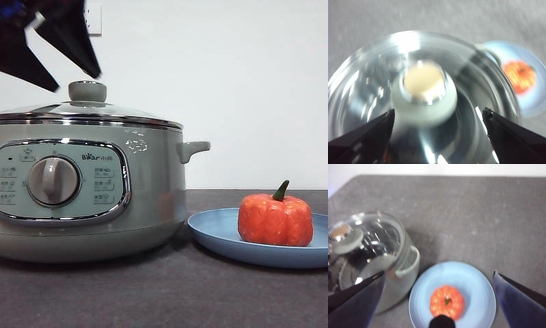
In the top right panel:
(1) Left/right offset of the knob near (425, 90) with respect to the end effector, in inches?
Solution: About 0.5 inches left.
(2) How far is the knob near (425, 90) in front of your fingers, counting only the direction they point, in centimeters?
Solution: That'd be 1.4 centimeters.
